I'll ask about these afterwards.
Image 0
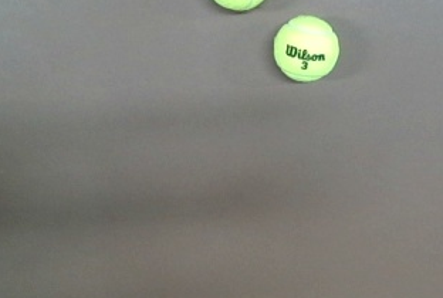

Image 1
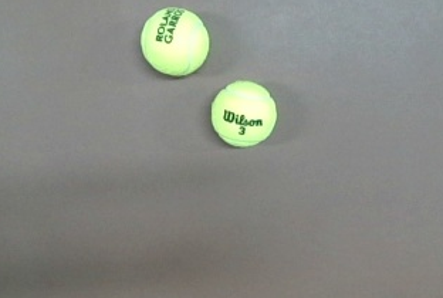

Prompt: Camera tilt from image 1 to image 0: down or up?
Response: down

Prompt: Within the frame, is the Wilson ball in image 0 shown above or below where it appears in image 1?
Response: above

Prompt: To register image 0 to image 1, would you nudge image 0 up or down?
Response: down

